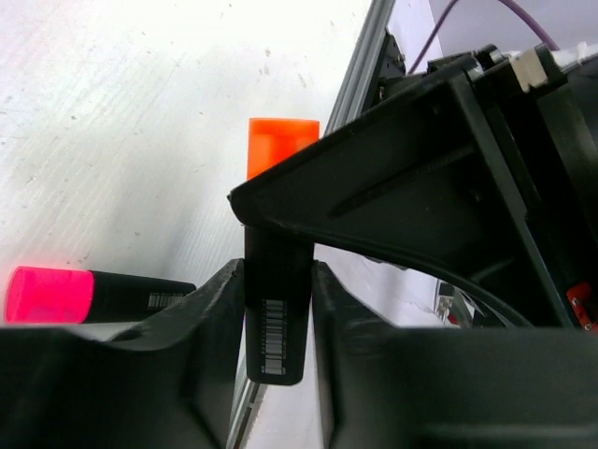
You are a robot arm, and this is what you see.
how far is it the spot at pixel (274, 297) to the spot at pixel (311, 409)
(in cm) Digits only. 30.0
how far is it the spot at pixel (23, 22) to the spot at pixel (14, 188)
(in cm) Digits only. 7.7
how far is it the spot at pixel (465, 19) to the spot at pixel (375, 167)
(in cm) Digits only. 69.2
